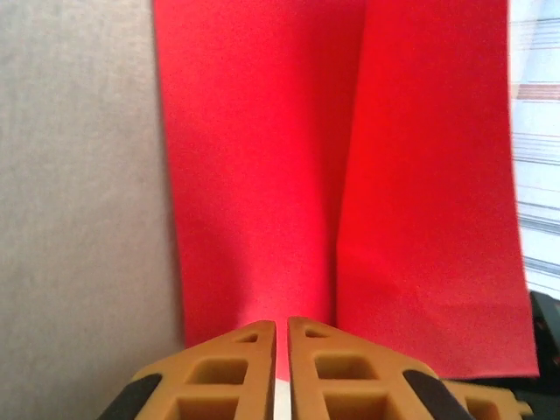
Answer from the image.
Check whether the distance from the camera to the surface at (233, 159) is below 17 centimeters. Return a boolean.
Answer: True
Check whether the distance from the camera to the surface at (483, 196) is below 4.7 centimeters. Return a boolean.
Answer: False
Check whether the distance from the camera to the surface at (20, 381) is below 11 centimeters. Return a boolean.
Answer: True
